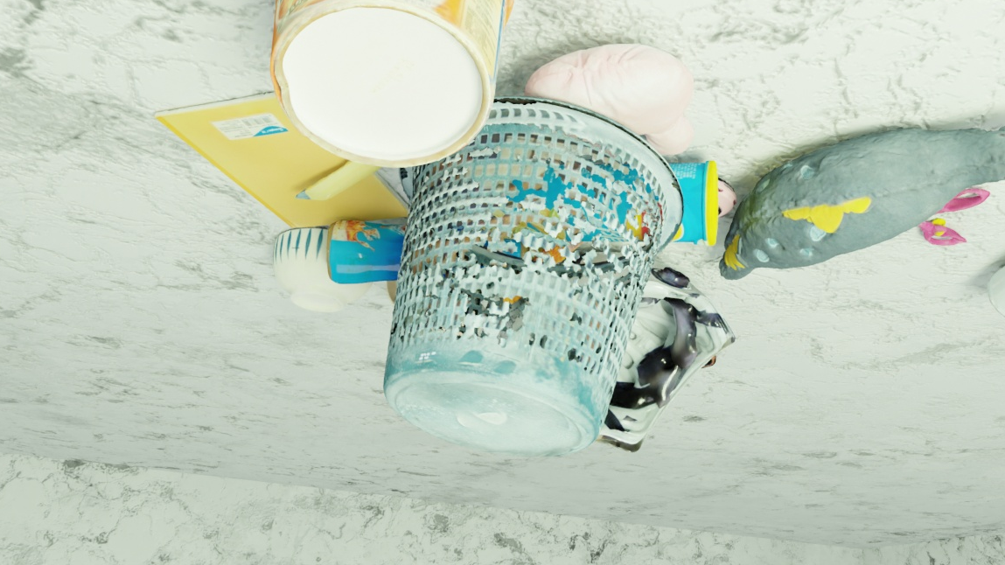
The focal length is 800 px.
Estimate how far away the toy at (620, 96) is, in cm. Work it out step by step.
Edges: (535, 71), (692, 139)
Real span ≈ 12.9 cm
Apparent span = √((692 - 535)² + (139 - 71)²) = 171 px
Depth = focal length × real span / apparent span = 800 × 12.9 / 171 = 60.4 cm
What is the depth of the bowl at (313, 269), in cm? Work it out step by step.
Edges: (284, 230), (342, 309)
Real span ≈ 11.0 cm
Apparent span = √((342 - 284)² + (309 - 230)²) = 98 px
Depth = focal length × real span / apparent span = 800 × 11.0 / 98 = 89.8 cm
